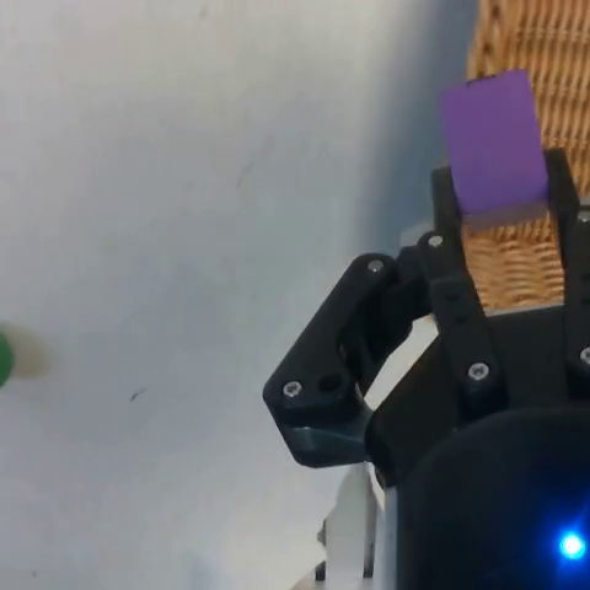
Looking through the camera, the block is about 21 cm away.
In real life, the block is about 4 cm long.
